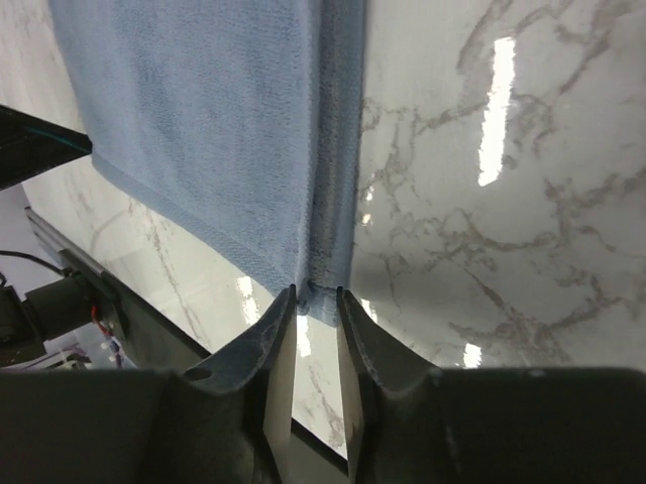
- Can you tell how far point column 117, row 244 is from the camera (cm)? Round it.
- About 36 cm.
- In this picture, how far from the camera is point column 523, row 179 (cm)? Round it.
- I'd estimate 10 cm.
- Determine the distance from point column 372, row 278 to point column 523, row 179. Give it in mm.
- That's roughly 64 mm.
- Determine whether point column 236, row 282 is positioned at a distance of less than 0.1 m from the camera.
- no
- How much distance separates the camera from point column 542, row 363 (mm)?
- That's 110 mm.
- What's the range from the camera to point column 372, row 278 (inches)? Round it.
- Close to 6 in.
